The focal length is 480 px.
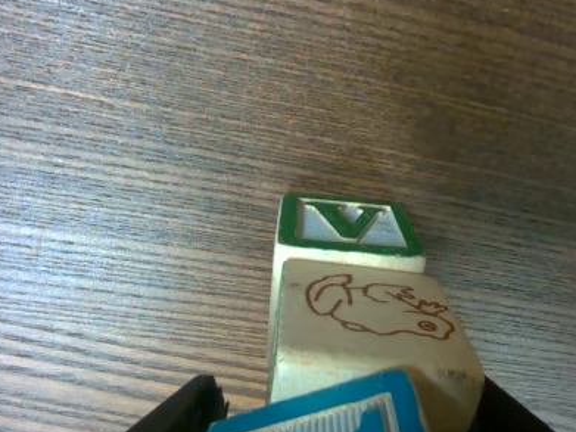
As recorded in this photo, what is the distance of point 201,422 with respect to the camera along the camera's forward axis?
0.084 meters

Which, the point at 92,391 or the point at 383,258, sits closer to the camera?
the point at 383,258

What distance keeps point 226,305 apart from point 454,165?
0.234ft

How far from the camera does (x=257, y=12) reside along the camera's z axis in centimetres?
10.5

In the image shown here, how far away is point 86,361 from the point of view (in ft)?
0.467

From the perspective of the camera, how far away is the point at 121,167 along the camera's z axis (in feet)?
0.391

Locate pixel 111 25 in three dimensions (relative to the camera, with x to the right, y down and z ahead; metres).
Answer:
(-0.037, -0.040, 0.107)

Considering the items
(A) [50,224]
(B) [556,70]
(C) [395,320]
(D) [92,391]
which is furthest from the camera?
(D) [92,391]

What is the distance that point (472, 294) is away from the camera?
129 millimetres

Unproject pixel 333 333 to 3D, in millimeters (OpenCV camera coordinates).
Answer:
(7, 18, 70)

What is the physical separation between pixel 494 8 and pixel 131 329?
123mm

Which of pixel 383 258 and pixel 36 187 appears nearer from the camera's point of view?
pixel 383 258

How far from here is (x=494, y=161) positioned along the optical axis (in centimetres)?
11.4

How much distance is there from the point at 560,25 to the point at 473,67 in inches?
0.83

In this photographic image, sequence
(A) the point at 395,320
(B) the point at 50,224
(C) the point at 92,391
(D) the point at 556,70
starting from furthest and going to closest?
1. (C) the point at 92,391
2. (B) the point at 50,224
3. (D) the point at 556,70
4. (A) the point at 395,320

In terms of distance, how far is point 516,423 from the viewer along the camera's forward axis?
6.5 cm

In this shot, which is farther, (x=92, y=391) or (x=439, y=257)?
(x=92, y=391)

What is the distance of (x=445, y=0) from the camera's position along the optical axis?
3.99 inches

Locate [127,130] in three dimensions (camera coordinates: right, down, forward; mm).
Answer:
(-36, -20, 116)

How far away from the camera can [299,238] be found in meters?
0.096

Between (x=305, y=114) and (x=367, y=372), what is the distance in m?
0.066

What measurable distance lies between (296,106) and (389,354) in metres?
0.065
